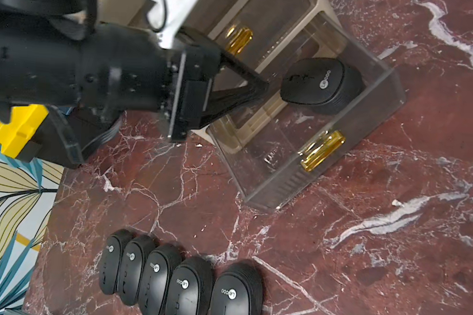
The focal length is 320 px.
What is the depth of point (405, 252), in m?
0.295
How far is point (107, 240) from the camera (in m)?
0.537
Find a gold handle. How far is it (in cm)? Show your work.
Position in the image: (319, 149)
Edge pixels: (301, 164), (339, 131)
Apparent span = √((339 − 301)² + (164 − 131)²) = 50 px
True span ≈ 4.8 cm
Distance = focal length × true span / apparent span = 320 × 4.8 / 50 = 30.7 cm
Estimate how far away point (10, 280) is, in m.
0.762
